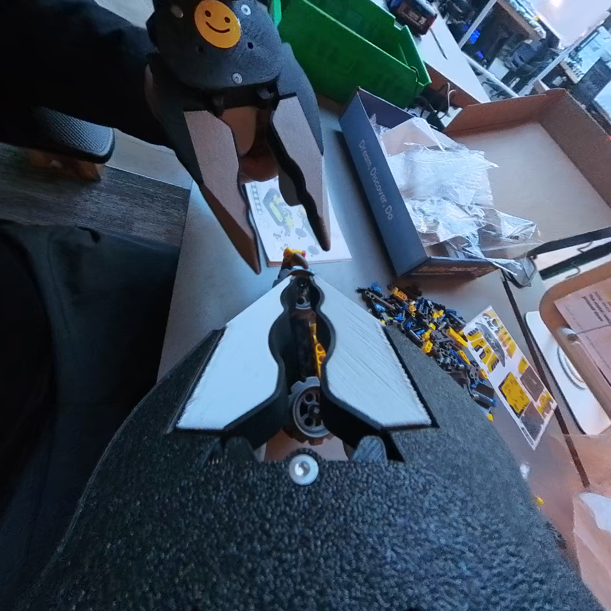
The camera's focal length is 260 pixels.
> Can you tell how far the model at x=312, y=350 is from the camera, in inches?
7.3 in.
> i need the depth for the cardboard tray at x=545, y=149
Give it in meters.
0.525 m.
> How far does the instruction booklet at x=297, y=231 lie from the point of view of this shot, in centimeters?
33.4 cm.
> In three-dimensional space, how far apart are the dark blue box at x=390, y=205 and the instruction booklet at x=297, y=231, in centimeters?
14.9 cm.
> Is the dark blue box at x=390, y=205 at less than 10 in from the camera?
No.
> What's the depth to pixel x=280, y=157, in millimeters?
179 mm.
